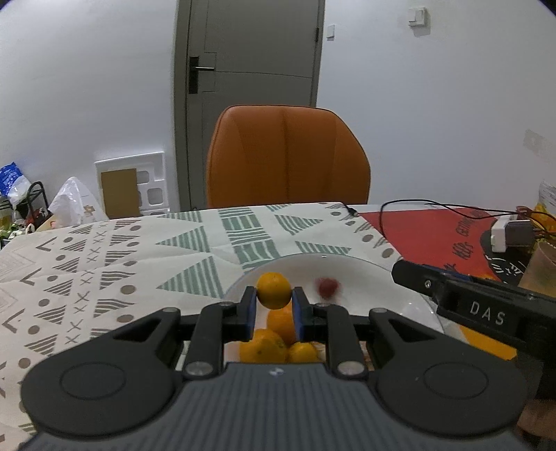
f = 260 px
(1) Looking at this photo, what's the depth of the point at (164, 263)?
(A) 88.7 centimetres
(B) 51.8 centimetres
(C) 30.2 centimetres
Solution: (C)
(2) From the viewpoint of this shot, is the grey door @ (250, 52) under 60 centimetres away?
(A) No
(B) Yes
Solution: (A)
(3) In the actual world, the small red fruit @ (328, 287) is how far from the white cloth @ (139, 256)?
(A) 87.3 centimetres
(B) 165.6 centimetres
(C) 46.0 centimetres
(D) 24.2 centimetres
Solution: (D)
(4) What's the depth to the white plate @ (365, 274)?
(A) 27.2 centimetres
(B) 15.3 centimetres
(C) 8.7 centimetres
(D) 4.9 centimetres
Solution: (A)
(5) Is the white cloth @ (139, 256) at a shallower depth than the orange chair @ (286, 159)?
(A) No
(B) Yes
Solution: (B)
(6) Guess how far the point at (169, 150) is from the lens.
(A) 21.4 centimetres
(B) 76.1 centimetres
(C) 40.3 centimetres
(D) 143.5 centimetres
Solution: (D)
